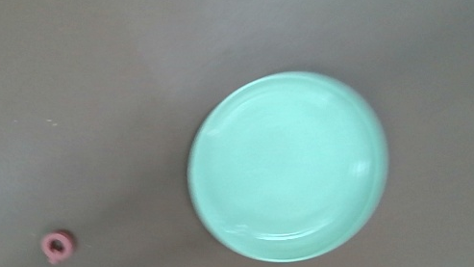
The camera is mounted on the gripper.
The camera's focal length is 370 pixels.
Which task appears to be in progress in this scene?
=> The task cannot be determined with certainty from this single image.
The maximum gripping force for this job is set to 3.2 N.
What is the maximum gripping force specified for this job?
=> The maximum gripping force is 3.2 N.
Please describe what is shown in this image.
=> The image shows a round mint green plate and a small pink ring-shaped object resting on a plain greyish-brown surface.
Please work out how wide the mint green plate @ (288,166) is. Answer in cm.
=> Around 20cm.
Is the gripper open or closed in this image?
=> The gripper is not visible, so its state cannot be determined.
